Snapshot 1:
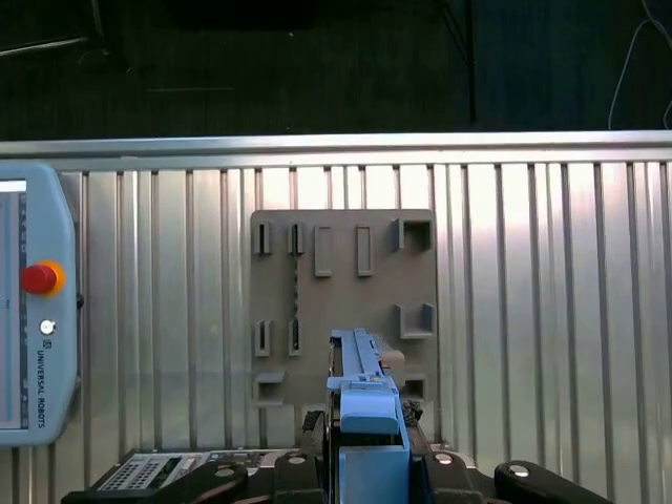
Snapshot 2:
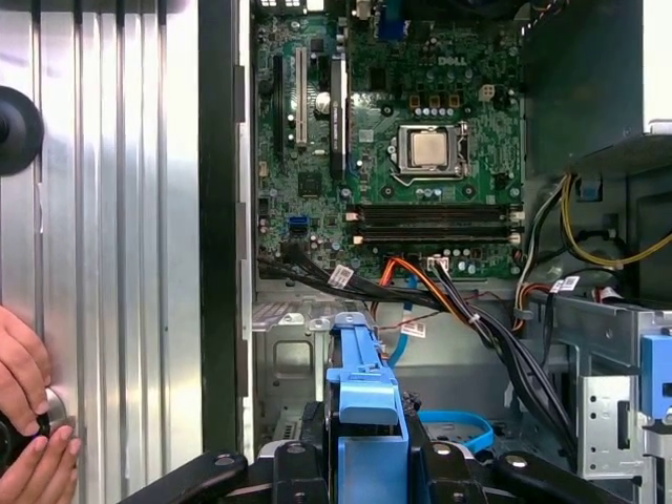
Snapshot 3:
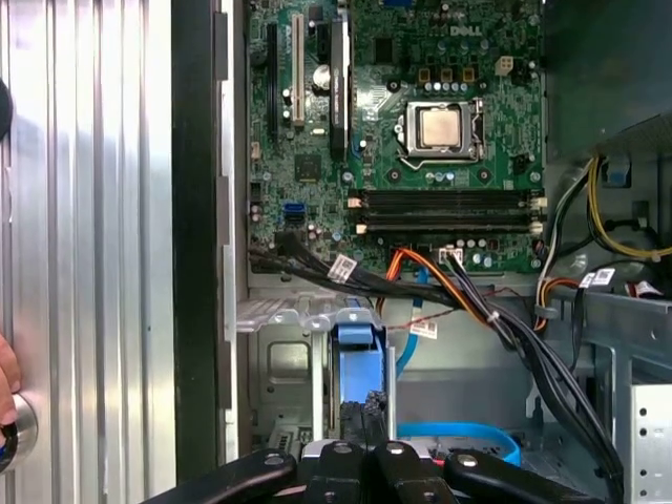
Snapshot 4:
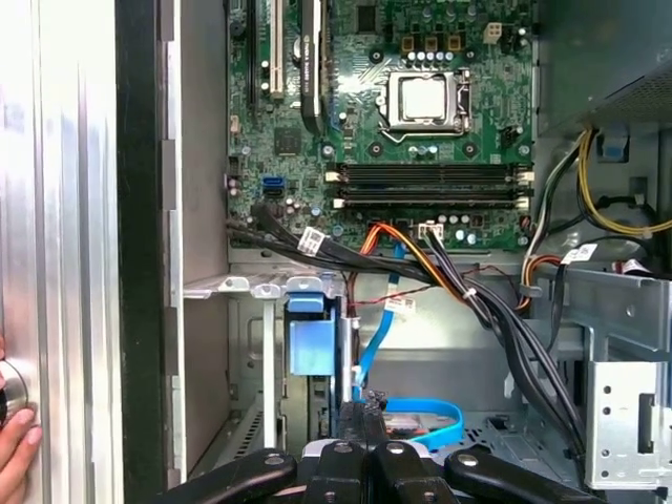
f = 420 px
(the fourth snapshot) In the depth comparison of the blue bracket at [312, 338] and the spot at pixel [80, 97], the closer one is the blue bracket at [312, 338].
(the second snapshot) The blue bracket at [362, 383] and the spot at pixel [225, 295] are 11.5 centimeters apart.
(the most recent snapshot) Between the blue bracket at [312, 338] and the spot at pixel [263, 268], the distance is 15.9 centimeters.
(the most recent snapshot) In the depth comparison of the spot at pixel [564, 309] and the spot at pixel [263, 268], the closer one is the spot at pixel [564, 309].
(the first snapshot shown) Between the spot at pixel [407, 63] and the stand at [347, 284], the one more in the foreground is the stand at [347, 284].
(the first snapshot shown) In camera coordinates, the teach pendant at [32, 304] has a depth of 42.4 centimeters.
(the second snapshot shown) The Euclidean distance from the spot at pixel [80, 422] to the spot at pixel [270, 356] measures 19.8 centimeters.
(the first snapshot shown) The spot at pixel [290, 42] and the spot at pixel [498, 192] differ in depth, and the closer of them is the spot at pixel [498, 192].
